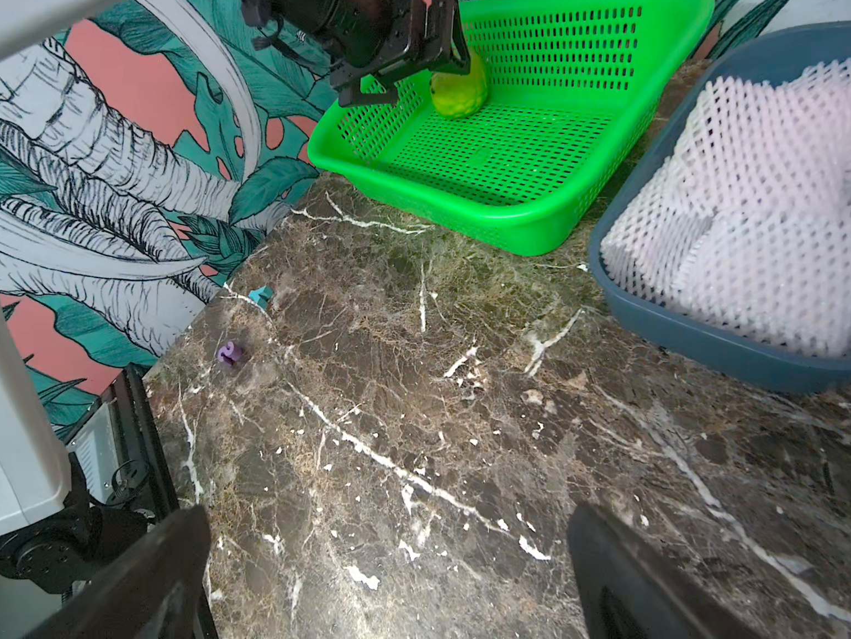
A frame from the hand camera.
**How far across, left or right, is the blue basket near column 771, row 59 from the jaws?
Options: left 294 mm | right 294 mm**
right 294 mm

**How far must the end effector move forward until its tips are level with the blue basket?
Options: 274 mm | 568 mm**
274 mm

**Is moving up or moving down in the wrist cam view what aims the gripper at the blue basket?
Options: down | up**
up

